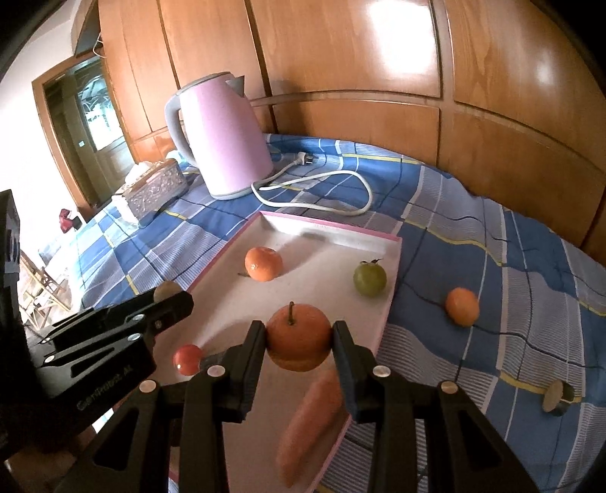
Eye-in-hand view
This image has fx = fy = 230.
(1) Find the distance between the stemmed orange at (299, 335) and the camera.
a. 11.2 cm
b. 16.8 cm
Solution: a
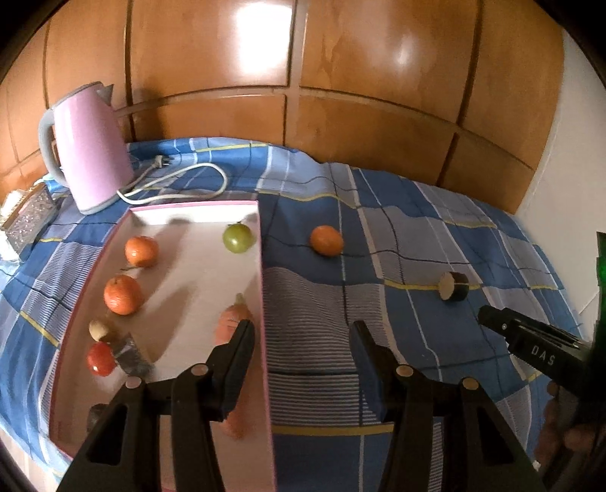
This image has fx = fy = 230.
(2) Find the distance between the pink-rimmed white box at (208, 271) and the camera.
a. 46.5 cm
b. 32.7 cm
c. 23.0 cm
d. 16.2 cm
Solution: c
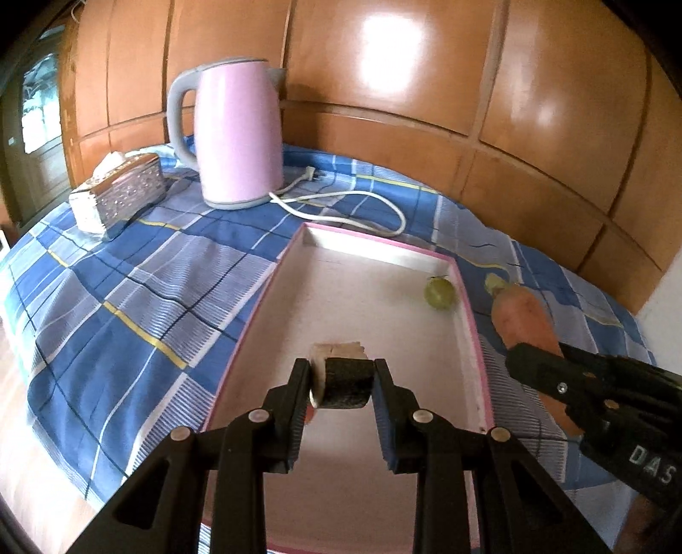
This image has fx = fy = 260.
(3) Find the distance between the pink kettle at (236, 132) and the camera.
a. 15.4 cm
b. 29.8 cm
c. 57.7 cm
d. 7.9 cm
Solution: b
